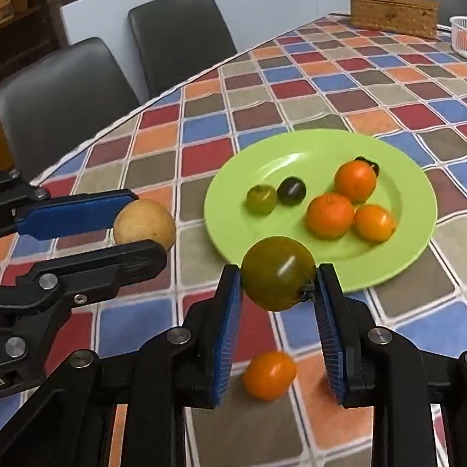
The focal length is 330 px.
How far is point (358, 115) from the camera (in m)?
0.46
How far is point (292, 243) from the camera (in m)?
0.12
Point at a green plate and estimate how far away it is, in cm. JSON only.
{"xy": [313, 155], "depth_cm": 37.1}
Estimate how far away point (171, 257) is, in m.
0.28
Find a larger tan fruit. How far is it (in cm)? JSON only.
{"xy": [144, 218], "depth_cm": 12.9}
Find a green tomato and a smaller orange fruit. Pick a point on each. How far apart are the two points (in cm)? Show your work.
Green tomato: pixel (259, 196), depth: about 30.0 cm
Smaller orange fruit: pixel (375, 223), depth: about 26.0 cm
Difference across the image: about 9.8 cm
Depth difference = 30.0 - 26.0 = 4.0 cm
Straight-line distance = sqrt(difference across the image^2 + depth difference^2) = sqrt(9.8^2 + 4.0^2) = 10.6 cm
